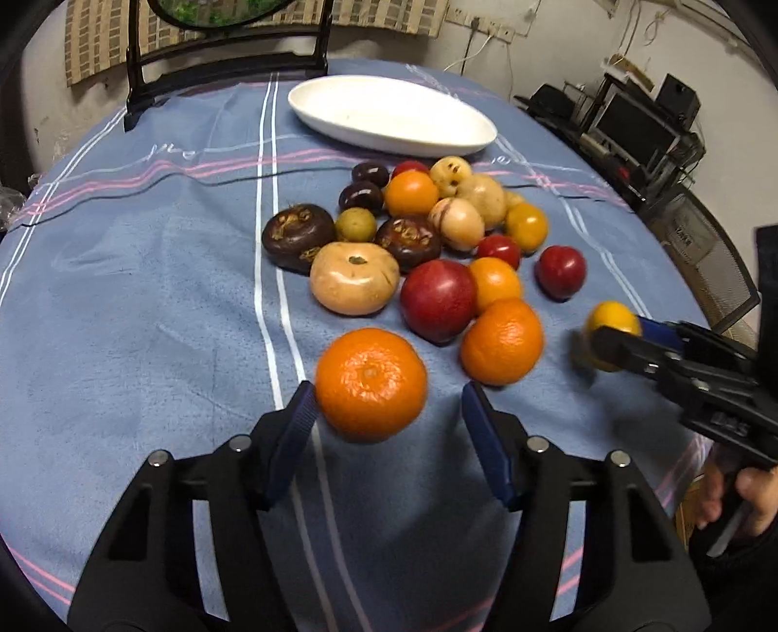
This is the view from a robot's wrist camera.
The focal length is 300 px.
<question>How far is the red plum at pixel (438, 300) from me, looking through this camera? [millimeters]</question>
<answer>About 137 mm.</answer>
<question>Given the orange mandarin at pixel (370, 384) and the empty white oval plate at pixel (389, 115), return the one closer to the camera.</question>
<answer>The orange mandarin is nearer.</answer>
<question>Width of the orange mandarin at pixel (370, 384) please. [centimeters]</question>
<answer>Close to 4 cm.</answer>
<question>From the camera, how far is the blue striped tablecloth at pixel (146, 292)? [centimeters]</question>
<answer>About 14 cm.</answer>
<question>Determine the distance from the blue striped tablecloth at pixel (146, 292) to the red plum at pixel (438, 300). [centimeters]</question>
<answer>Approximately 17 cm.</answer>
